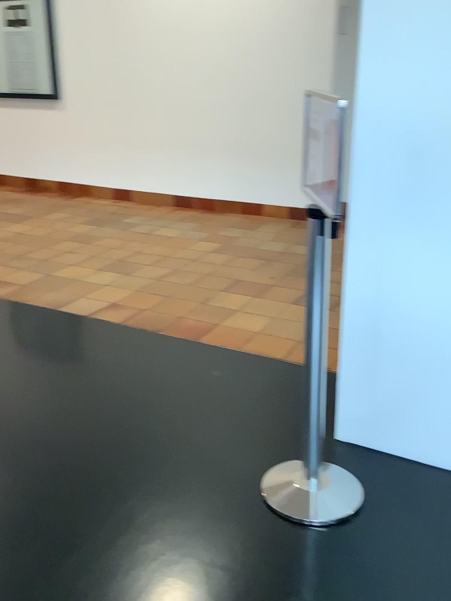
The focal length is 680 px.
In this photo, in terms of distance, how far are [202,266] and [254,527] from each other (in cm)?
279

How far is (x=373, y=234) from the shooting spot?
2.44 metres

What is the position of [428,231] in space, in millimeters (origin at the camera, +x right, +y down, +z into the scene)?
(692, -238, 2346)

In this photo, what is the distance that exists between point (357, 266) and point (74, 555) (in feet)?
4.50

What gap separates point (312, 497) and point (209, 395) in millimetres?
903

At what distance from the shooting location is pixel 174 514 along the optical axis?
235 cm

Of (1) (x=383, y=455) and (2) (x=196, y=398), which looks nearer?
(1) (x=383, y=455)

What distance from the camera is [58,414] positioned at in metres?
2.97

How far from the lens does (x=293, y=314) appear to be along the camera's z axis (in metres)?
4.04

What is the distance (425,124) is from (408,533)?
1.33m

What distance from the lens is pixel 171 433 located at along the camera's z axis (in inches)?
111

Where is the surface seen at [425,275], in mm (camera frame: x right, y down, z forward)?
(695, -86, 2401)

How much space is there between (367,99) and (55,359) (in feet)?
6.67

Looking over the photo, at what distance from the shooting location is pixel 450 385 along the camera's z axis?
8.16ft

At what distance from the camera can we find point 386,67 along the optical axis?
88.1 inches

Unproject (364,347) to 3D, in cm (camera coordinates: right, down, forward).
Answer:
(52, 17, 261)

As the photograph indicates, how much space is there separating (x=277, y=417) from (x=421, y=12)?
1688 mm

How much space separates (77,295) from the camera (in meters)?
4.32

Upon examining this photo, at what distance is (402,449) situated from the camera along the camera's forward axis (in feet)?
8.74
